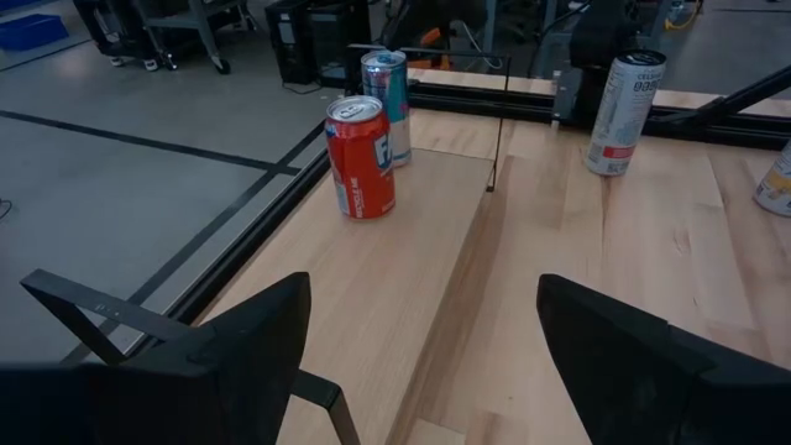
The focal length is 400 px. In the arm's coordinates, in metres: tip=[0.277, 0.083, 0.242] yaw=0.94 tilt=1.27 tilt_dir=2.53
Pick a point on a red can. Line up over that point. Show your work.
Red can: at (355, 125)
Going straight down, the gripper lands: below the image
Gap right in the image: about -0.055 m
Gap up in the image: about 0.277 m
Image right, in the arm's axes = (cos(yaw), sin(yaw)) = (cos(0.94), sin(0.94)) = (0.590, 0.808)
Image up, in the arm's axes = (-sin(yaw), cos(yaw)) = (-0.808, 0.590)
Move = gap right * image right + gap up * image up = -0.055 * (0.590, 0.808) + 0.277 * (-0.808, 0.590) = (-0.256, 0.119) m
Goal = tip + move = (0.277, 0.083) + (-0.256, 0.119) = (0.021, 0.202) m
Length of the move = sqrt((-0.256)^2 + 0.119^2) = 0.282 m
Lined up before moving (within 0.02 m)? 0.282 >= 0.02, so no
